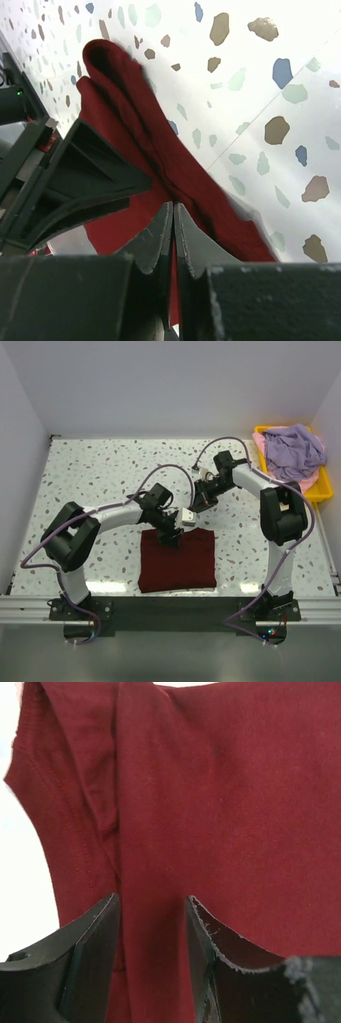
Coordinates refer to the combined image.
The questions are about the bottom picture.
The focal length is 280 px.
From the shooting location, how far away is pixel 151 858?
0.161 m

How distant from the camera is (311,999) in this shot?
0.101 ft

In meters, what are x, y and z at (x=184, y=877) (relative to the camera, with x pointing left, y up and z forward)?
(-0.008, -0.014, 0.163)

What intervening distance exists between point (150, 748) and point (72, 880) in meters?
0.090

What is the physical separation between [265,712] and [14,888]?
176mm

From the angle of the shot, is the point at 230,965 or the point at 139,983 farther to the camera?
the point at 139,983

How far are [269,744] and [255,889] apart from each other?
8.3cm

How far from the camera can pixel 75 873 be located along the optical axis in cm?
16.6

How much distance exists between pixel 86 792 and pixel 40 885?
0.063m

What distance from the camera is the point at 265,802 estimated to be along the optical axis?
0.517 ft

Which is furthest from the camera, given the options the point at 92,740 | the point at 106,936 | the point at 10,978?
the point at 92,740

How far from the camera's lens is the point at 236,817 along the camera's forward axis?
15.9 cm

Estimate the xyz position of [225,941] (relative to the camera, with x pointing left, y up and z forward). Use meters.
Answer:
(-0.017, -0.028, 0.085)

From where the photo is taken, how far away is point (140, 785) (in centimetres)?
15.7

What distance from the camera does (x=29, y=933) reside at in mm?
164

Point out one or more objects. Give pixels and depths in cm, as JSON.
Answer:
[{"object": "maroon cloth", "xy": [254, 810], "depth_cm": 15.8}]

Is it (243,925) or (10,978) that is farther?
(243,925)

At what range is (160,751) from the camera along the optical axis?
0.522 ft
